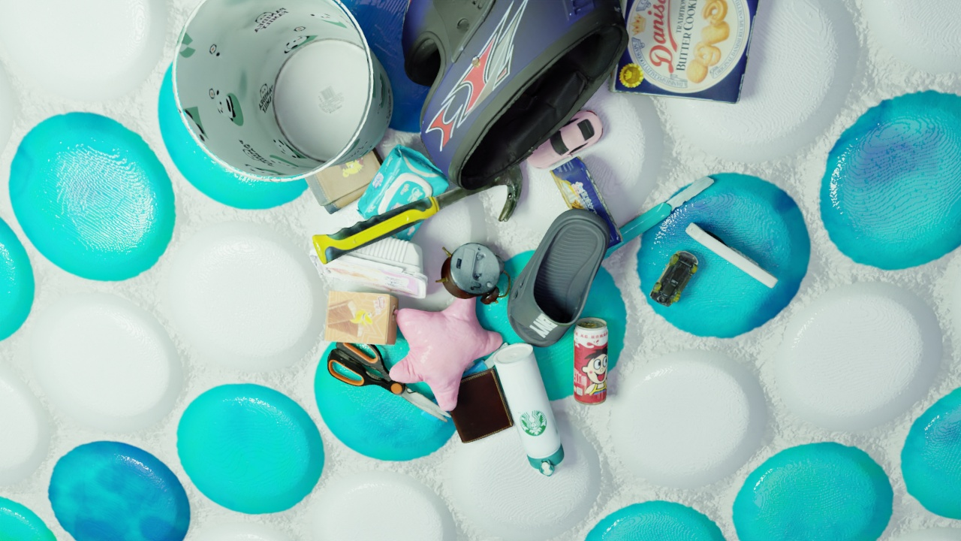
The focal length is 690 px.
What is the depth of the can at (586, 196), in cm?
102.0
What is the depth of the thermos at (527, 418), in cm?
112.6
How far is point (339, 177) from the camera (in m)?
1.028
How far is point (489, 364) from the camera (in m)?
1.141
